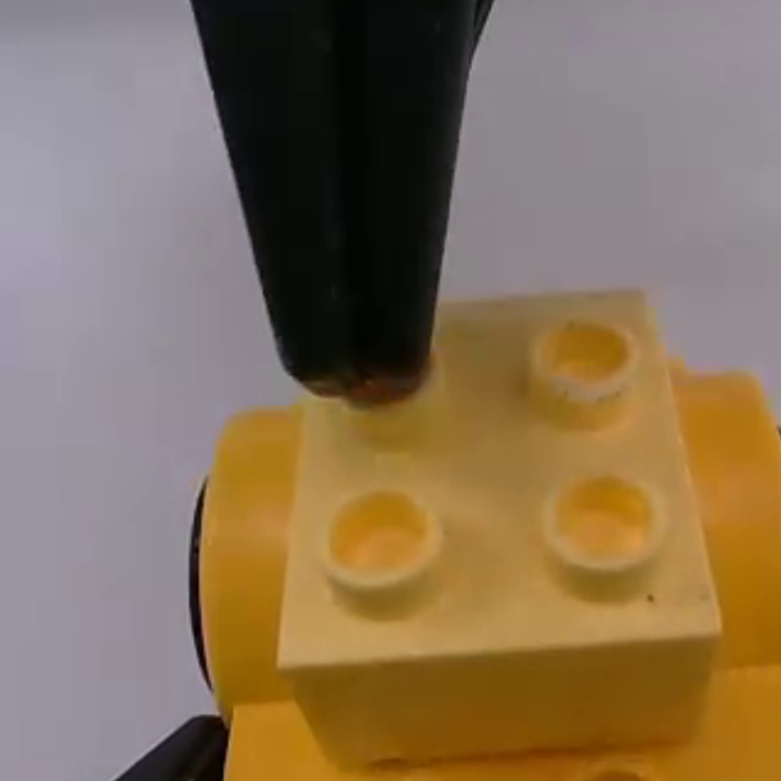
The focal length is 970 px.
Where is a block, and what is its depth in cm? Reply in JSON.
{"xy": [499, 681], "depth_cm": 7.5}
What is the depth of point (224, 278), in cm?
16.8
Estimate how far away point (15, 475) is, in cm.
14.0
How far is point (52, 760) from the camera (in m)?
0.110
